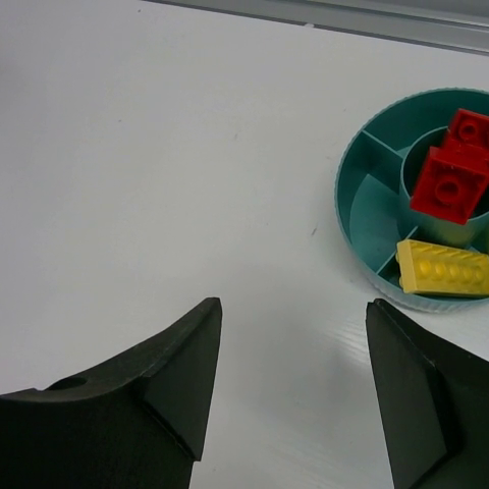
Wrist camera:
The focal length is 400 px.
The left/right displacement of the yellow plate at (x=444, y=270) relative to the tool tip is 9.5 centimeters to the right.
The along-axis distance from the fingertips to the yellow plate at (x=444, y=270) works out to 7.4 centimeters.
